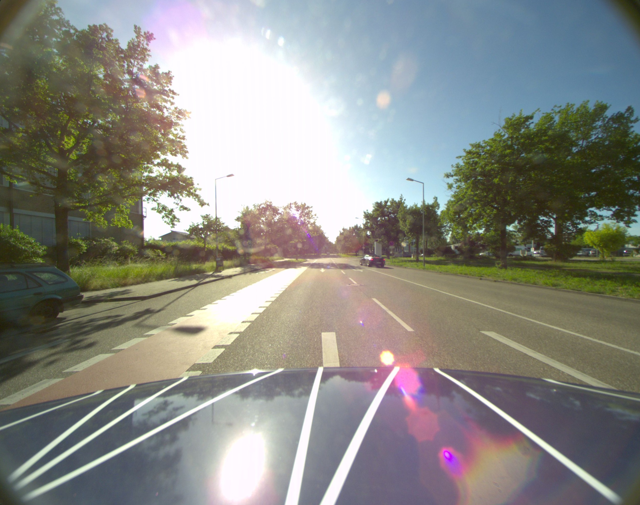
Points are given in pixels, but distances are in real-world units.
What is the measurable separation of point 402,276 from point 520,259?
1839 cm

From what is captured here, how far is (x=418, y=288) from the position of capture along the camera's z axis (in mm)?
10335

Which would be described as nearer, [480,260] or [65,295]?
[65,295]

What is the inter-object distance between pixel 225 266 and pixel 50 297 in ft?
55.3

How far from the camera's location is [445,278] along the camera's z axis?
48.7 ft

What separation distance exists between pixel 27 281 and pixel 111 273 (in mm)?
7121

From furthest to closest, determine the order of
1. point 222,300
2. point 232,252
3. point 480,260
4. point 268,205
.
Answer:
point 268,205, point 232,252, point 480,260, point 222,300

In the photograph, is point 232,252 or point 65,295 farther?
point 232,252

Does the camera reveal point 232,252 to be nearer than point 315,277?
No

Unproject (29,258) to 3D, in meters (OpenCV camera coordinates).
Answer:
(-13.79, 0.17, 10.62)

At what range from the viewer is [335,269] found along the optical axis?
2074 cm

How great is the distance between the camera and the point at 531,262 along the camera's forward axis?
21944 mm

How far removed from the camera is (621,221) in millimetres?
14251

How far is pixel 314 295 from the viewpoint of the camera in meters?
8.85

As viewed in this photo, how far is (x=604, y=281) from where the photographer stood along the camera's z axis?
10.3 meters

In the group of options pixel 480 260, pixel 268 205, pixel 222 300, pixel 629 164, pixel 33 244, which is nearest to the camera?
pixel 222 300

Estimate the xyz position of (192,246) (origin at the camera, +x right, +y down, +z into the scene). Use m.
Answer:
(-14.21, -0.97, 24.77)

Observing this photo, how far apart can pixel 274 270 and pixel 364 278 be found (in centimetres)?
1066

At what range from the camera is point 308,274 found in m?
17.0

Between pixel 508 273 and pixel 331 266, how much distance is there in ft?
51.6

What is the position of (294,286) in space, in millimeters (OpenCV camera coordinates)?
(-1308, 1567, 11195)

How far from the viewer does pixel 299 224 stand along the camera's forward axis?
124 ft

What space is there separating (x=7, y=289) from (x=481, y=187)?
19575 mm
